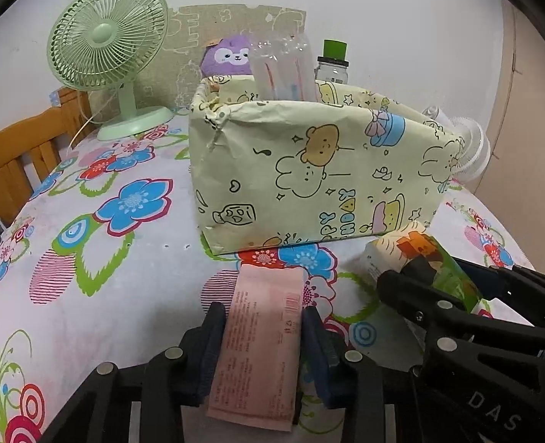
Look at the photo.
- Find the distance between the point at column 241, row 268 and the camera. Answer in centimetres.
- The camera is 14.1 centimeters from the point at column 241, row 268.
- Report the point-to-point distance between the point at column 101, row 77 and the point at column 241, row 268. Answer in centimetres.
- That's roughly 39.4 centimeters.
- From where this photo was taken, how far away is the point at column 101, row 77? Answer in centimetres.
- Roughly 25.6 centimeters from the viewpoint.
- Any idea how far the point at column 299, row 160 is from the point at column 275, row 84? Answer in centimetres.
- It's about 4.1 centimeters.
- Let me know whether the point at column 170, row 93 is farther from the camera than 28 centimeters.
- yes
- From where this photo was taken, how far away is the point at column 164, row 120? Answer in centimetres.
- It's 41.0 centimeters away.
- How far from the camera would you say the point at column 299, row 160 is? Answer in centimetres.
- Its depth is about 11.7 centimeters.
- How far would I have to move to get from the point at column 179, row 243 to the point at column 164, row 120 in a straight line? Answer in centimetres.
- It comes to 36.6 centimeters.
